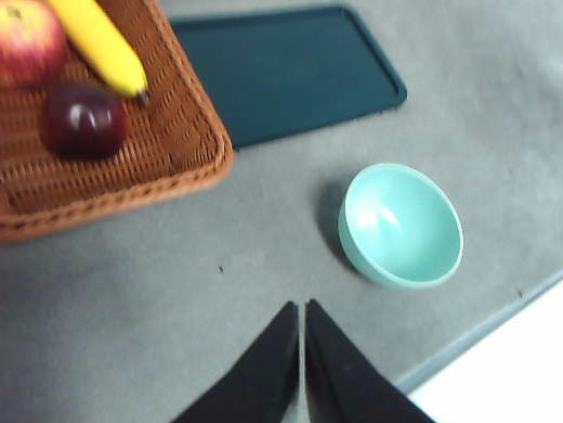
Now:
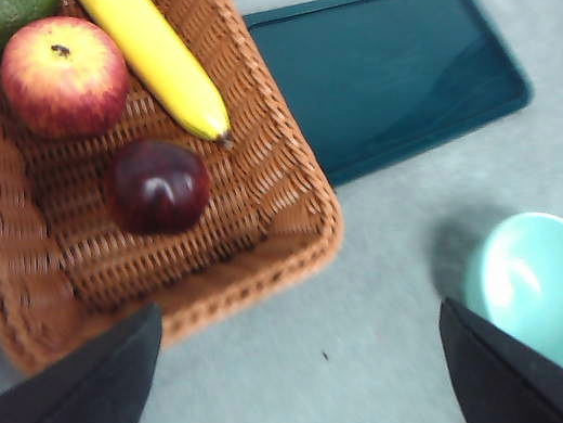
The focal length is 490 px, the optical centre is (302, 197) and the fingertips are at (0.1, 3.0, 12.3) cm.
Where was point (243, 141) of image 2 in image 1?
[158, 98]
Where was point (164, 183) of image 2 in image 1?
[88, 110]
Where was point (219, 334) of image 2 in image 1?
[129, 246]
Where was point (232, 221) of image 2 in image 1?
[147, 162]
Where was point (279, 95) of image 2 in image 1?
[188, 64]
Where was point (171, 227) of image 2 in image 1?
[93, 152]
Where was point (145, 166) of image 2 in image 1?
[73, 95]
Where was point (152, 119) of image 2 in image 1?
[85, 81]
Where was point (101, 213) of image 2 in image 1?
[37, 145]
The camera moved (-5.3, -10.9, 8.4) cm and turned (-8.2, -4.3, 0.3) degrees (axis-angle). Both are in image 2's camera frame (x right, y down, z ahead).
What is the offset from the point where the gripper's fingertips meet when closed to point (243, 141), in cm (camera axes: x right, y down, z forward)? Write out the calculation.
In image 1: (158, 98)
Lens distortion: small
Corrected for the turn = (158, 98) rotated by (8.2, 4.3, -0.3) degrees = (192, 26)
Shift in y = 26 - 141 = -115 px
Pixels from centre = 26 - 197 = -171 px
Depth = (focal length · move down - pixels from centre · move ahead) / shift = (490 · (-10.9) - (-171) · 8.4) / (-115) = (-5341 - (-1436.4)) / (-115) = -3904.6 / (-115) = 34.0 cm
Right of the camera = (x - centre x) · depth / focal length = (243 - 302) · 34.0 / 490 = -4.1 cm
Down from the camera = (y - centre y) · depth / focal length = (141 - 197) · 34.0 / 490 = -3.9 cm
Offset = (right, down, depth) - fingertips = (-4.1, -3.9, 34.0) - (0.1, 3.0, 12.3) = (-4.2, -6.9, 21.7) cm
Between the fingers? no
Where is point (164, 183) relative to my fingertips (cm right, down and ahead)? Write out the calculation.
In image 1: (88, 110)
Lens distortion: small
Corrected for the turn = (88, 110) rotated by (8.2, 4.3, -0.3) degrees = (123, 40)
Shift in y = 40 - 183 = -143 px
Pixels from centre = 40 - 197 = -157 px
Depth = (focal length · move down - pixels from centre · move ahead) / shift = (490 · (-10.9) - (-157) · 8.4) / (-143) = (-5341 - (-1318.8)) / (-143) = -4022.2 / (-143) = 28.1 cm
Right of the camera = (x - centre x) · depth / focal length = (164 - 302) · 28.1 / 490 = -7.9 cm
Down from the camera = (y - centre y) · depth / focal length = (183 - 197) · 28.1 / 490 = -0.8 cm
Offset = (right, down, depth) - fingertips = (-7.9, -0.8, 28.1) - (0.1, 3.0, 12.3) = (-8.0, -3.8, 15.8) cm
Between the fingers? no
